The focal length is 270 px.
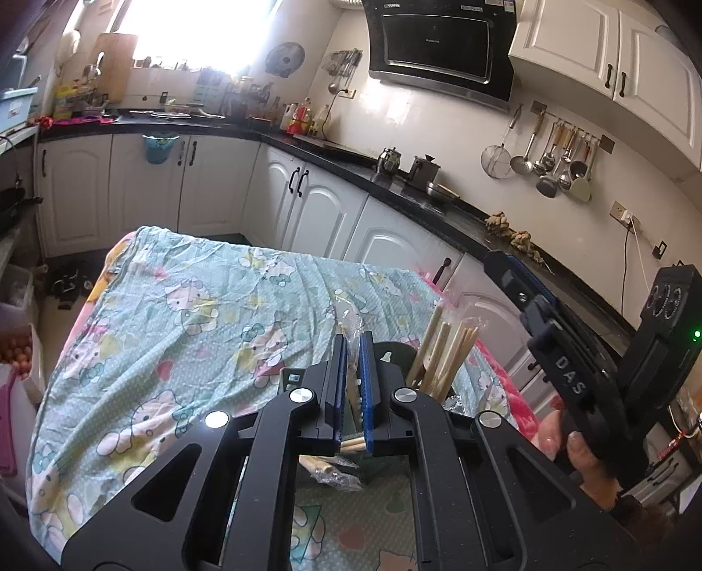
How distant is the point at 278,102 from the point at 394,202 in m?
1.465

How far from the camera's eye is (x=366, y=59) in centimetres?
139.6

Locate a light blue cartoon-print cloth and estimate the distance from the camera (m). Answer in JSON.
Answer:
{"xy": [198, 308], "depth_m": 0.373}

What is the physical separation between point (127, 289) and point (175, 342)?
0.153 m

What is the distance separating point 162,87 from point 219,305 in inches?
66.82

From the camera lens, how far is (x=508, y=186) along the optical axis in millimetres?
1045

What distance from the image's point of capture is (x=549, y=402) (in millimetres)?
574

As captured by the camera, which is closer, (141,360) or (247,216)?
(141,360)

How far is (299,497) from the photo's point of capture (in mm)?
207

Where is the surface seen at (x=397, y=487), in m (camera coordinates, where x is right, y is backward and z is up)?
(0.055, -0.247, -0.245)

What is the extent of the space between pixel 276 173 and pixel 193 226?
56.7cm

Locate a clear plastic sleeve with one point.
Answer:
[349,327]

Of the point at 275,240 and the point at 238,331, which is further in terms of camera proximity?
the point at 275,240

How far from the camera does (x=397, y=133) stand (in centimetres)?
137.3

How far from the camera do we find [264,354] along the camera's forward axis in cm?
35.5

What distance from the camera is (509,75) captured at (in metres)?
0.776

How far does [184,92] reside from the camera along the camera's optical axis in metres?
1.169

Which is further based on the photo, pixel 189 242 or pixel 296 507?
pixel 189 242

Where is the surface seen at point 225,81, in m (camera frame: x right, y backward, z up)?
(-0.839, -1.303, 1.327)
